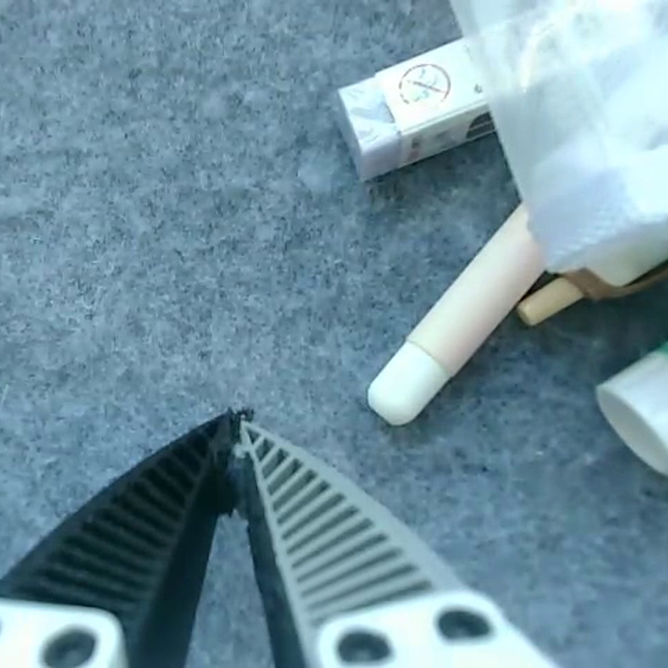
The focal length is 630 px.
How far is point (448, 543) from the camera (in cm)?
13.0
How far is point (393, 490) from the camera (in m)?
0.133
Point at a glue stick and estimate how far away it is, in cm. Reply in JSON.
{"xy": [657, 411], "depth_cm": 11.2}
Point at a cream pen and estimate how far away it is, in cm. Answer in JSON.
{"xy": [462, 319], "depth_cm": 12.9}
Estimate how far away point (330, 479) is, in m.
0.107
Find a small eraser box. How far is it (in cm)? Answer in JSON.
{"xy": [420, 105], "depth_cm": 12.7}
